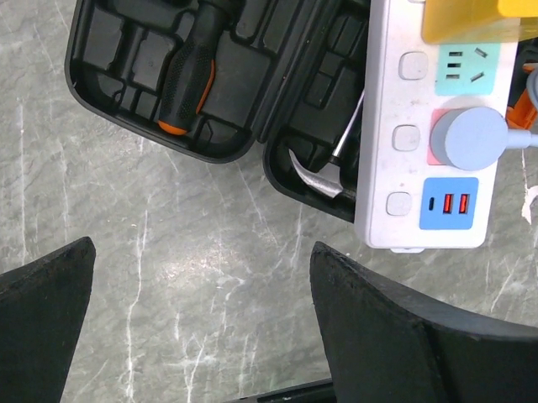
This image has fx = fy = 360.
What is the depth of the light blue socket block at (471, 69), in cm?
20.7
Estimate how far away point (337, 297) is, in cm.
11.5
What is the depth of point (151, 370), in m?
0.344
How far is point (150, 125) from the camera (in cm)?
26.3
